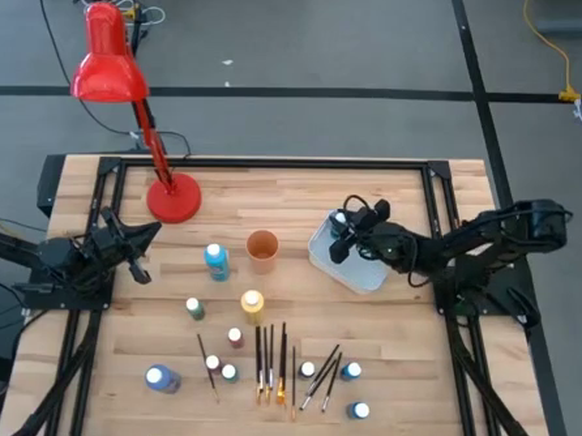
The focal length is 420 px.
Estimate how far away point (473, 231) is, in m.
0.74
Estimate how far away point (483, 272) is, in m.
0.86
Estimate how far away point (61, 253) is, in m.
0.77
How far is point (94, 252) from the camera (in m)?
0.84
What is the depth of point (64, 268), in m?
0.79
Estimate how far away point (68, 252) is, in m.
0.78
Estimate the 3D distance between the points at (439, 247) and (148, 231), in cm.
59.4
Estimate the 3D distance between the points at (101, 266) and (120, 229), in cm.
8.7
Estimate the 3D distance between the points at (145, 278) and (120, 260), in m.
0.07
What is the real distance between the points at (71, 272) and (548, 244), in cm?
84.3
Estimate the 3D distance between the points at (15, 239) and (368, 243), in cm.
77.1
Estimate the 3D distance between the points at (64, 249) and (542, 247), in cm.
82.8
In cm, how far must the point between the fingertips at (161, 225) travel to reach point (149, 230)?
2.8
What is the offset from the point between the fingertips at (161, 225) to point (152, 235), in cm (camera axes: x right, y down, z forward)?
-1.7, 2.2, -0.9
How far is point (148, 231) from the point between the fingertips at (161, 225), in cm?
3.1
